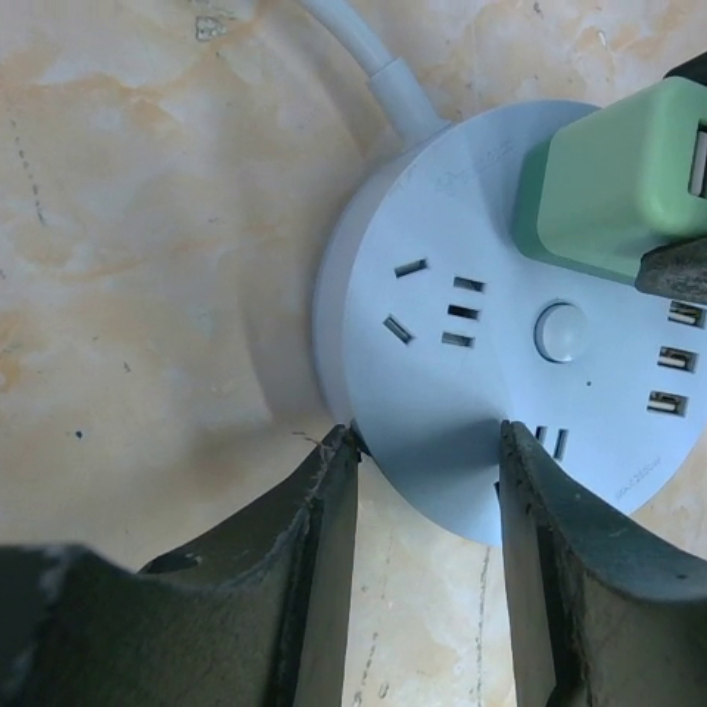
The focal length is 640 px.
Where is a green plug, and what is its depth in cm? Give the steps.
Pixel: (679, 165)
Edges: (631, 95), (687, 238)
Apparent size = sqrt((687 - 631)^2 + (238 - 95)^2) = 154 px
Actual size ≈ 2.6 cm
Depth = focal length * actual size / apparent size = 640 * 2.6 / 154 = 10.8 cm
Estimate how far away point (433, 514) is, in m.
0.146
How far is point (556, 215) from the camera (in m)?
0.123
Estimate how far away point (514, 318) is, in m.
0.149
